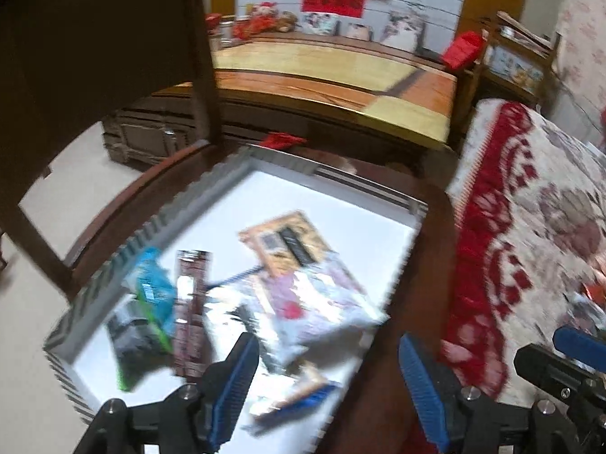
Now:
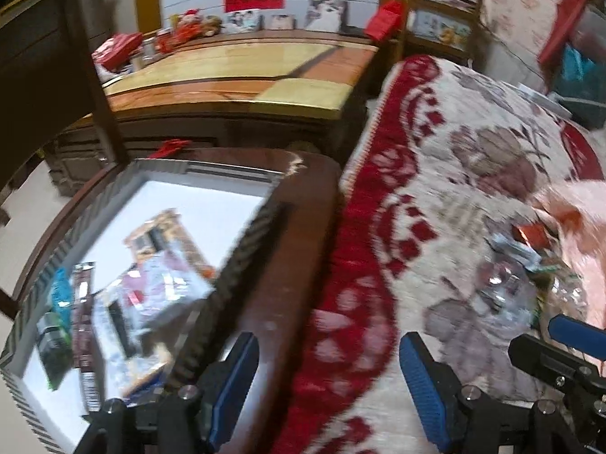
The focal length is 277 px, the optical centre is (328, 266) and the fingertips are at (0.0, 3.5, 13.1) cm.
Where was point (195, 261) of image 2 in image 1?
[352, 279]
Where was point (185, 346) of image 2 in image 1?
[359, 370]
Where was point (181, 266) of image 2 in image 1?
[345, 283]
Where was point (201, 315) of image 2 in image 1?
[373, 340]
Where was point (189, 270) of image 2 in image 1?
[352, 288]
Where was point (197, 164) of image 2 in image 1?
[329, 169]
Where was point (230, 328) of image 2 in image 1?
[378, 353]
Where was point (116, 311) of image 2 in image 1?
[243, 318]
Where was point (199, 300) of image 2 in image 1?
[374, 325]
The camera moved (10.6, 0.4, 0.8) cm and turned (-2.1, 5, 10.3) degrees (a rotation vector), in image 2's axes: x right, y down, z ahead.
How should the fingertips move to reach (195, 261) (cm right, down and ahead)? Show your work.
Match in image 1: (352, 279)
Lens distortion: too large to triangulate
Estimated depth ~ 21.1 cm
Right of the camera ~ -11.0 cm
Down from the camera ~ -0.4 cm
From the fingertips = (right, down, depth) - fingertips = (-11.0, -0.4, 21.1) - (0.0, 3.5, 13.1) = (-11.0, -3.9, 8.0) cm
Between the fingers? no
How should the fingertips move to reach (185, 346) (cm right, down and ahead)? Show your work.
Match in image 1: (359, 370)
Lens distortion: too large to triangulate
Estimated depth ~ 15.8 cm
Right of the camera ~ -9.3 cm
Down from the camera ~ 5.2 cm
From the fingertips = (right, down, depth) - fingertips = (-9.3, 5.2, 15.8) - (0.0, 3.5, 13.1) = (-9.3, 1.7, 2.7) cm
Between the fingers? no
